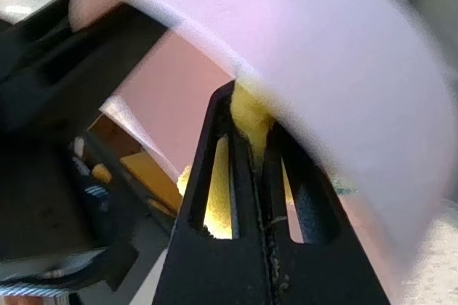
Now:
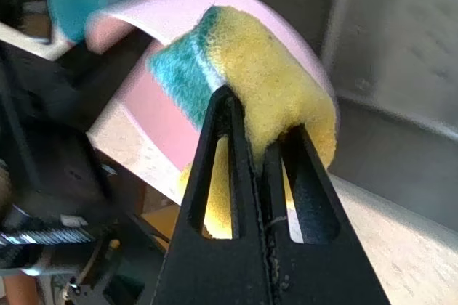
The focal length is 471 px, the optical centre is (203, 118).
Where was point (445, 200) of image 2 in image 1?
out of view
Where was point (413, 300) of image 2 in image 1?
out of view
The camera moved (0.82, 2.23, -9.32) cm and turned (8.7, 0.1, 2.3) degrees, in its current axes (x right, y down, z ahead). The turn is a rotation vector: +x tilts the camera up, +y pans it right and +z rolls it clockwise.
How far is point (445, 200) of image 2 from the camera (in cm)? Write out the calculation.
Match in image 1: out of view, so can't triangulate
Estimated depth ≈ 35.0 cm
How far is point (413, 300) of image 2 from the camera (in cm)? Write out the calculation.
Match in image 1: out of view, so can't triangulate
Estimated depth ≈ 32.6 cm
